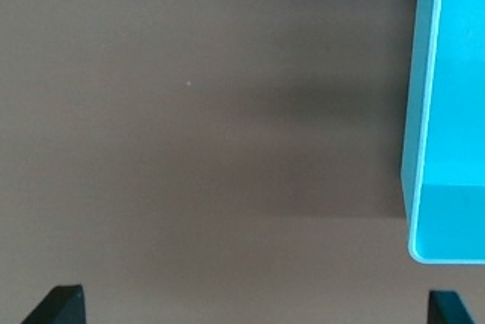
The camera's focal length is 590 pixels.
Operator: What move in the plane at right angles to the fingers makes the tool tip face the box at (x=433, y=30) head-on in centimeters? Format: JSON Positive means right and up.
Robot: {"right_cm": 9.5, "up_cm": 7.5}
Operator: What is the depth value of the box in centimeters? Format: JSON
Robot: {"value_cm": 36.1}
